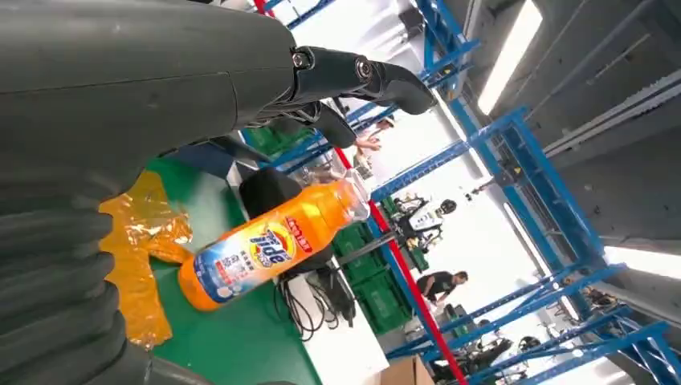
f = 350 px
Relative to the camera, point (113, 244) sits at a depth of 45.0 centimeters.
